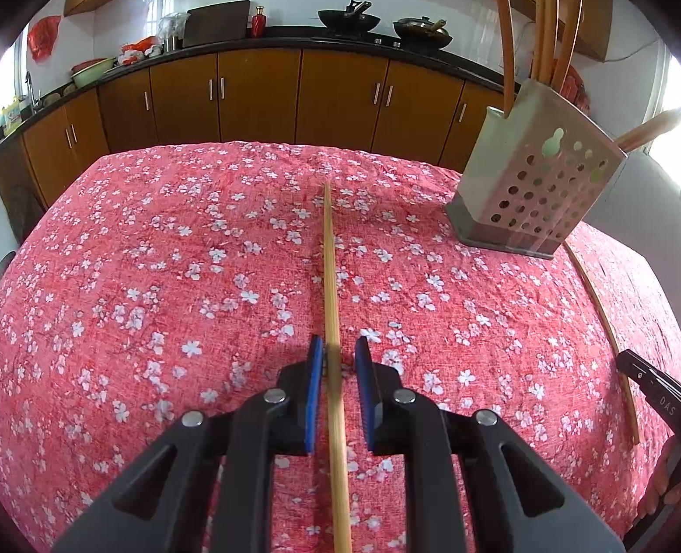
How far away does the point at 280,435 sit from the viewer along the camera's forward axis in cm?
6.5

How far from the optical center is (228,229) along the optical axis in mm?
177

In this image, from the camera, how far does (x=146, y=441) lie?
82 millimetres

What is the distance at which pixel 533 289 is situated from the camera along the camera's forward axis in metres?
0.186

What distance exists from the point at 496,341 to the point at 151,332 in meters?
0.206

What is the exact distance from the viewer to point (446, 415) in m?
0.074

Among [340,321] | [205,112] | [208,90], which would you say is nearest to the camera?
[340,321]

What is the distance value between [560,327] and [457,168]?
1410 millimetres

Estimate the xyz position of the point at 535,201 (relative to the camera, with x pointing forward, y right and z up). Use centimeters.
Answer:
(16.7, 15.5, 6.0)

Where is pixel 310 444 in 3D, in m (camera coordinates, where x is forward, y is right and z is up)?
(0.066, -0.009, -0.048)

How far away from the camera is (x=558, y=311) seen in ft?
0.569

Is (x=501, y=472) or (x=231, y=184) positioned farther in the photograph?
(x=231, y=184)

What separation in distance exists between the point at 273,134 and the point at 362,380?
52.22 inches

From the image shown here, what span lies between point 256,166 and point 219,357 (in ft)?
0.626

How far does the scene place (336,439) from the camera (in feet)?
0.327

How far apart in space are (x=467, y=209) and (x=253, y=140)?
1258 mm

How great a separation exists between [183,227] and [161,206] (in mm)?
43

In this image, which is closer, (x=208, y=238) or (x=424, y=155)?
(x=208, y=238)

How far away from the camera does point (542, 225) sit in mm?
187

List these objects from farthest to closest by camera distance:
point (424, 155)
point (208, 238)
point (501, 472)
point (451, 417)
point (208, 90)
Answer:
point (424, 155) > point (208, 90) > point (208, 238) > point (451, 417) > point (501, 472)

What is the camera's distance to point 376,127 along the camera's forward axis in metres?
1.150

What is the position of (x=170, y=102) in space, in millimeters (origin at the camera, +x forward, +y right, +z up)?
(910, -826, 859)

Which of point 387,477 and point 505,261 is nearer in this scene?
point 387,477
